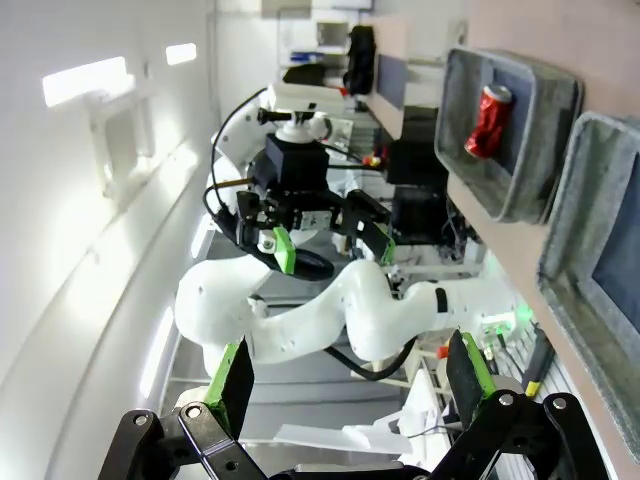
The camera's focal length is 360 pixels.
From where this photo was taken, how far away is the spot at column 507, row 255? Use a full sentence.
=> The camera is separated from the spot at column 507, row 255 by 57.7 centimeters.
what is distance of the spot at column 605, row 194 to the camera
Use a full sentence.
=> The estimated depth of the spot at column 605, row 194 from the camera is 32.5 centimeters.
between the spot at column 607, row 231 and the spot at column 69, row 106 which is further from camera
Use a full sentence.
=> Comparing the spot at column 607, row 231 with the spot at column 69, row 106, the object at greater depth is the spot at column 69, row 106.
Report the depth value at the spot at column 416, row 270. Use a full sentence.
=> From the lens, the spot at column 416, row 270 is about 219.4 centimeters away.
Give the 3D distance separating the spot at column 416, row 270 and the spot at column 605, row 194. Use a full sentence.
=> distance from the spot at column 416, row 270 to the spot at column 605, row 194 is roughly 189.9 centimeters
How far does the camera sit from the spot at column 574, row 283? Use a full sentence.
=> Looking through the camera, the spot at column 574, row 283 is about 38.1 centimeters away.
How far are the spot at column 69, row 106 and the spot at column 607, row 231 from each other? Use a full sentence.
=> The distance of the spot at column 69, row 106 from the spot at column 607, row 231 is about 249.1 centimeters.
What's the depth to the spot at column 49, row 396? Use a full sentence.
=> Measured from the camera, the spot at column 49, row 396 is 149.6 centimeters away.
